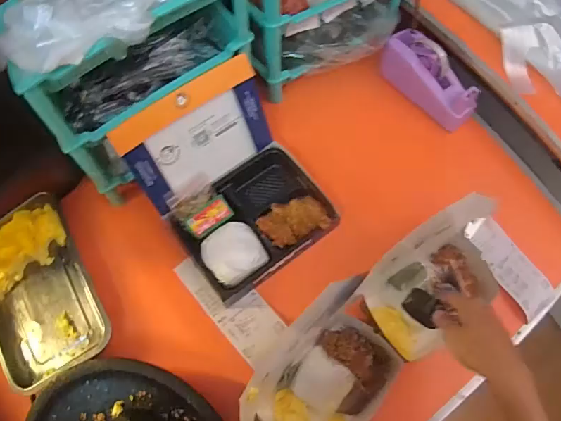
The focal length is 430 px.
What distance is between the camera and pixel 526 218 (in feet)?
2.86

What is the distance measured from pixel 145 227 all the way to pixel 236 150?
20.2 centimetres

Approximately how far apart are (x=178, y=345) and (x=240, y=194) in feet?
0.84

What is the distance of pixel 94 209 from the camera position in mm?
719

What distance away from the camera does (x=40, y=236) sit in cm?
67.3

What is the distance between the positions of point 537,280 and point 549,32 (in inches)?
19.56

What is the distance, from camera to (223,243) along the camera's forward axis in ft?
2.08

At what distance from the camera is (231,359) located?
0.59 metres

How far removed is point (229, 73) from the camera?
582mm

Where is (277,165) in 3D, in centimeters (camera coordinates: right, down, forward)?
(-0.5, -7.4, 71.8)

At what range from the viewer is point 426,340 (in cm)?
60.5

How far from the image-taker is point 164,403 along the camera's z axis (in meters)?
0.54

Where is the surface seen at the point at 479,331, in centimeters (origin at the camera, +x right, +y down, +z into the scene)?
(20.2, 12.2, 39.6)

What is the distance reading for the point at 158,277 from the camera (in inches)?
26.10

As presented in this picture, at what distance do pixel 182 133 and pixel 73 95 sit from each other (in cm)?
17.0

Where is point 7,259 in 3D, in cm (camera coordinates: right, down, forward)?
(-47.7, 7.4, 64.3)
